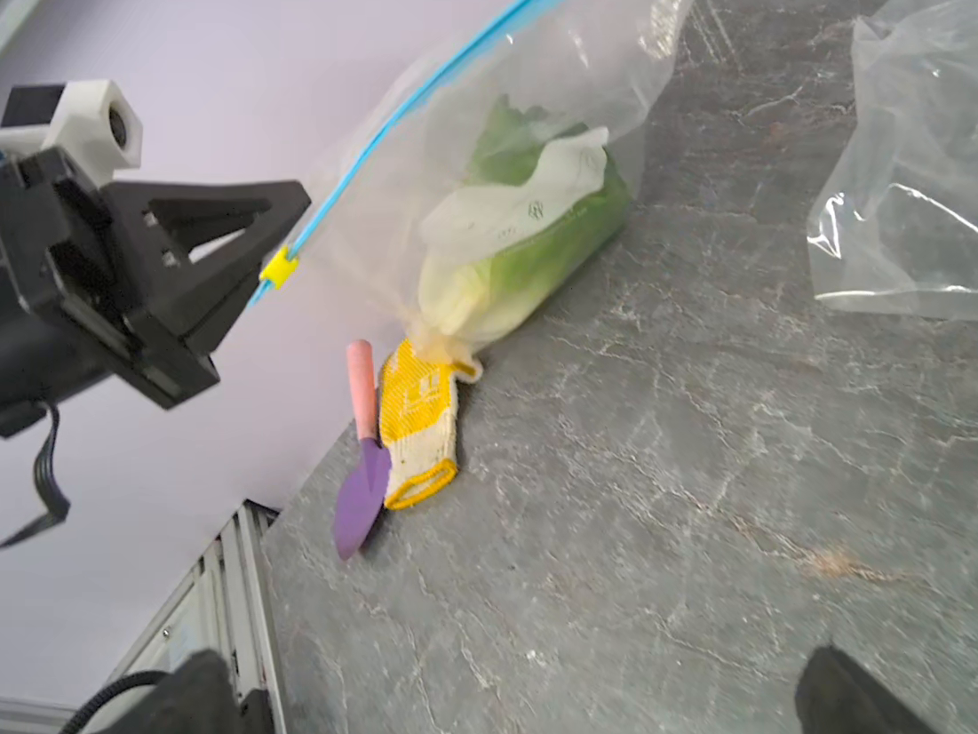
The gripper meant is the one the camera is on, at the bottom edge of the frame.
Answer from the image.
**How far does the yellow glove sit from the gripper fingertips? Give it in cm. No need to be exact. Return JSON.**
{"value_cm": 42}

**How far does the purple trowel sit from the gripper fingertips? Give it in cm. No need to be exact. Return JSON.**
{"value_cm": 44}

